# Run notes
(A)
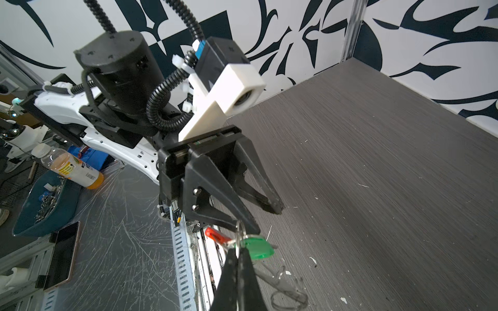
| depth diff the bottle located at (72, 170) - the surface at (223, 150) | 383 mm |
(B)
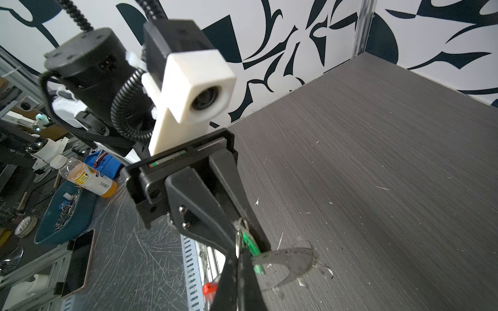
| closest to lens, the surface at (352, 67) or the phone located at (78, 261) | the phone located at (78, 261) |
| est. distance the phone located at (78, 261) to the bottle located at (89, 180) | 233 mm |
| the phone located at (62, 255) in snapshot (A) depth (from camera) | 514 mm |
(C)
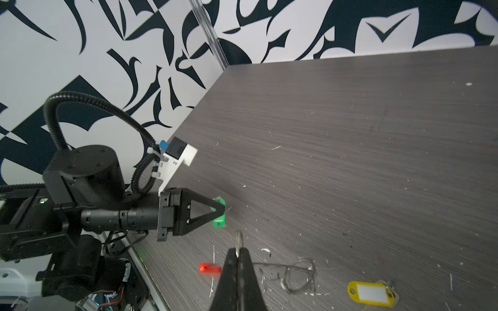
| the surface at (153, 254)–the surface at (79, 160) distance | 280 mm |
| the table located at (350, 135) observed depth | 359 mm |
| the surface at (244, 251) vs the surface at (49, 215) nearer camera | the surface at (244, 251) |
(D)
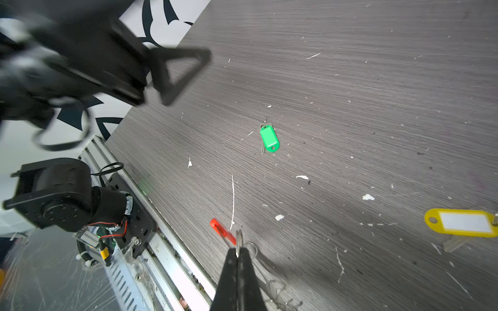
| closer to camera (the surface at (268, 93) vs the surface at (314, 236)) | the surface at (314, 236) |
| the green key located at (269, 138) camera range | 280 mm |
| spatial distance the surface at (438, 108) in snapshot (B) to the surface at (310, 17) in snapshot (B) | 447 mm |
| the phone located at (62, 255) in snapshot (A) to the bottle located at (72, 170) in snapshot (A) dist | 241 mm |
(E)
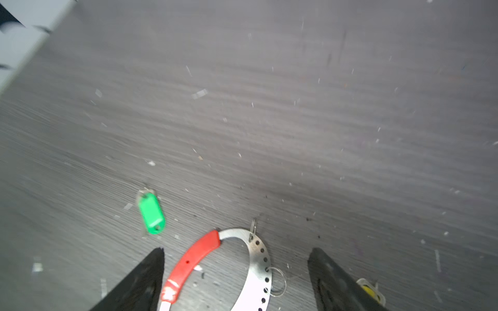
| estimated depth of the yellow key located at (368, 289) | 62 mm |
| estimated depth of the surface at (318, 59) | 247 mm |
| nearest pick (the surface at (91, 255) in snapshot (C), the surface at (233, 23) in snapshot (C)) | the surface at (91, 255) in snapshot (C) |
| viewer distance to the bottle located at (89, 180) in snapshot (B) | 588 mm |
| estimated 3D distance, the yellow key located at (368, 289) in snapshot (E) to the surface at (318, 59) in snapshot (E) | 263 mm |
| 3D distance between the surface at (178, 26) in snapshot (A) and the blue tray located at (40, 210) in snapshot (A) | 750 mm |
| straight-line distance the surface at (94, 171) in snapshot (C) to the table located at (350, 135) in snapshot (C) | 436 mm |
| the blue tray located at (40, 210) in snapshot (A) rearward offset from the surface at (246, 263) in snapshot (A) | 533 mm |
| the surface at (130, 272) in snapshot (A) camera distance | 450 mm |
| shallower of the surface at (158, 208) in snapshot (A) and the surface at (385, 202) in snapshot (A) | the surface at (385, 202) in snapshot (A) |
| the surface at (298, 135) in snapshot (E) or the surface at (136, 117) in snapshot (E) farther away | the surface at (136, 117) in snapshot (E) |
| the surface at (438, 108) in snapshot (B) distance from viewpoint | 460 mm |
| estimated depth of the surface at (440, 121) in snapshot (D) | 203 mm |
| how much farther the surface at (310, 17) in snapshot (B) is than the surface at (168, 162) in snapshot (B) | 450 mm |
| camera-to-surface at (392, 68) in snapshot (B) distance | 585 mm |
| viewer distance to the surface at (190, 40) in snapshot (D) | 520 mm |
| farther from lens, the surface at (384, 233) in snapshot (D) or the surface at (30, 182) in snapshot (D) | the surface at (30, 182) in snapshot (D) |
